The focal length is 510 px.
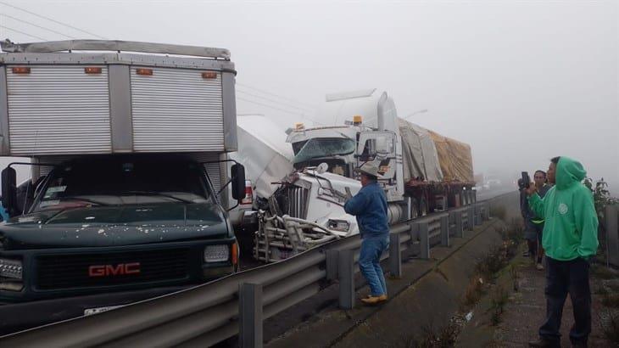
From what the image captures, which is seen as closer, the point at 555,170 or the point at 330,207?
the point at 555,170

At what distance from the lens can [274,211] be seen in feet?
31.0

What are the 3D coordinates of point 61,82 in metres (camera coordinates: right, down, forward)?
(-2.80, -1.03, 5.75)

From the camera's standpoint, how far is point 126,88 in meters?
5.87

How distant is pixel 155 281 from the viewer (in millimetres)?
4480

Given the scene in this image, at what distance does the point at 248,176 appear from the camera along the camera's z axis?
42.8 feet

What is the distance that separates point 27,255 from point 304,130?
9253mm

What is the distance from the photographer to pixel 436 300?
706cm

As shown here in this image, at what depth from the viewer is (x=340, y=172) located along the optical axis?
1193cm

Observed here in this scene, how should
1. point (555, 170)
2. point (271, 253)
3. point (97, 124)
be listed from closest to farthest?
point (555, 170), point (97, 124), point (271, 253)

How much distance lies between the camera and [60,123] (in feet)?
18.9

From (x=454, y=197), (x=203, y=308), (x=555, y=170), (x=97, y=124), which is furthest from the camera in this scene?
(x=454, y=197)

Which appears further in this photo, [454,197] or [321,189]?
[454,197]

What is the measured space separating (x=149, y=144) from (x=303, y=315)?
104 inches

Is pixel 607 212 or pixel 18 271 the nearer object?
pixel 18 271

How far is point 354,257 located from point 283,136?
8.77 m

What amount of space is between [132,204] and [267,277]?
2.13 metres

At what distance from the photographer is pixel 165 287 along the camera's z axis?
450 cm

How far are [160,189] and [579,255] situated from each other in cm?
458

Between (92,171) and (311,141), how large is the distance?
23.5 feet

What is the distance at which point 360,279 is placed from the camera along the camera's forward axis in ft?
24.0

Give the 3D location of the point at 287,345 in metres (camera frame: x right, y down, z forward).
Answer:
(-0.20, 1.55, 4.58)

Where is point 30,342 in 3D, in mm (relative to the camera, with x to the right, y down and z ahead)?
(-1384, 836, 2529)
